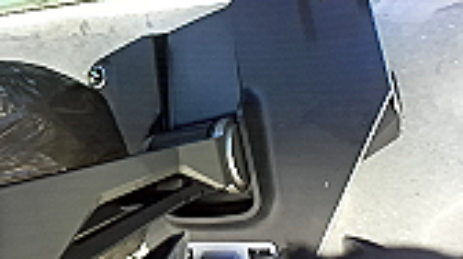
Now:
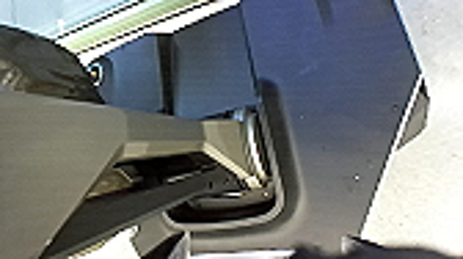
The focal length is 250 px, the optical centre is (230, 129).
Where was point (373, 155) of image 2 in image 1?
[341, 165]
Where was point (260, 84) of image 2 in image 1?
[244, 94]
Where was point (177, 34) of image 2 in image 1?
[173, 34]
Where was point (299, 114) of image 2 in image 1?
[278, 122]
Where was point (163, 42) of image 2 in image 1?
[160, 44]
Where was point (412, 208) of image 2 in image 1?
[397, 201]
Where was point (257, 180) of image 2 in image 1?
[235, 188]
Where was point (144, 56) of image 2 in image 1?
[143, 58]
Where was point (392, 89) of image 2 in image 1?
[365, 104]
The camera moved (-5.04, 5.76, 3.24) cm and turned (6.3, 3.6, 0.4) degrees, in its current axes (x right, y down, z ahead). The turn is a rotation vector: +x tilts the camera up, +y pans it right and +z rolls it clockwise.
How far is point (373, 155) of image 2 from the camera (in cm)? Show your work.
Same point in image 1: (341, 165)
Lens distortion: small
Corrected for the turn = (341, 165) rotated by (-6.3, -3.6, -0.4) degrees = (325, 192)
Parallax in x = 325 - 373 = -48 px
Pixels from centre = 325 - 230 = 95 px
Depth = (focal length * move right - pixels from centre * move ahead) / parallax = (250 * (-5.04) - 95 * 3.24) / (-48) = (-1260 - 307.8) / (-48) = -1567.8 / (-48) = 32.7 cm
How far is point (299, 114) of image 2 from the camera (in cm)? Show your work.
Same point in image 1: (278, 122)
Lens distortion: small
Corrected for the turn = (278, 122) rotated by (-6.3, -3.6, -0.4) degrees = (262, 149)
Parallax in x = 262 - 299 = -37 px
Pixels from centre = 262 - 230 = 32 px
Depth = (focal length * move right - pixels from centre * move ahead) / parallax = (250 * (-5.04) - 32 * 3.24) / (-37) = (-1260 - 103.68) / (-37) = -1363.68 / (-37) = 36.9 cm
